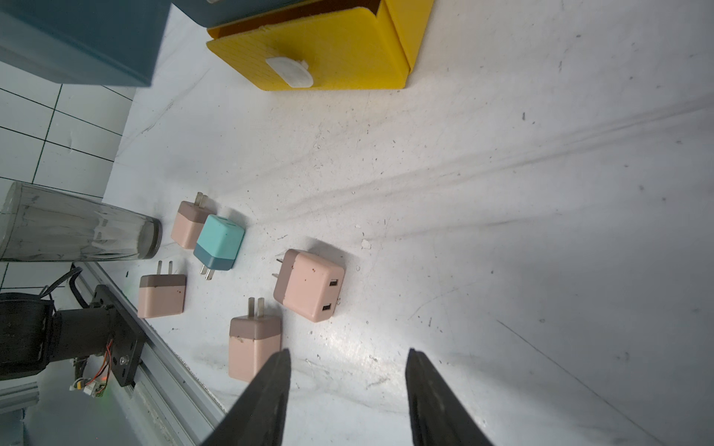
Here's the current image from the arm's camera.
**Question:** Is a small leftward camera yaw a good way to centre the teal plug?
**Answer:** yes

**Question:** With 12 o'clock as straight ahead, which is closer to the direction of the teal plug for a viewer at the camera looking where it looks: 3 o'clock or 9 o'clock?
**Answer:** 9 o'clock

